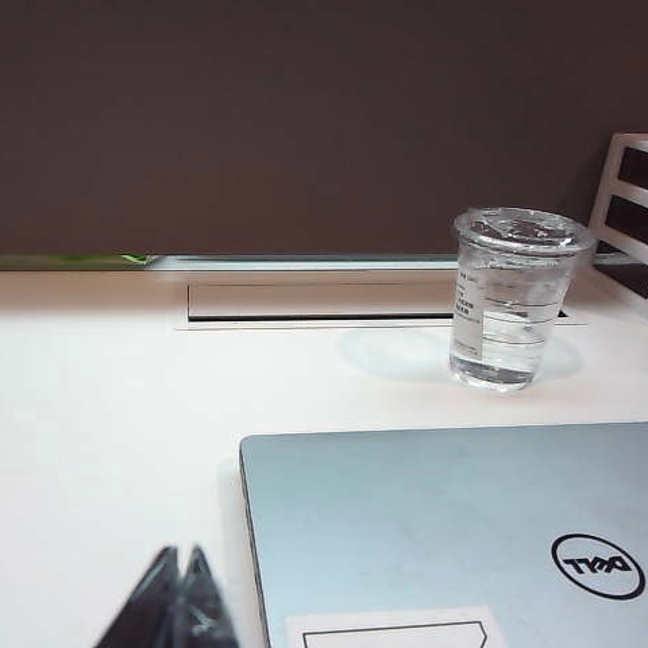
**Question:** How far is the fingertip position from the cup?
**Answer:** The cup is 387 mm away.

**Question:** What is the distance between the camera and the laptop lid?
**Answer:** 316 mm from the camera.

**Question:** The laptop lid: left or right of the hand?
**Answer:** I'd say right.

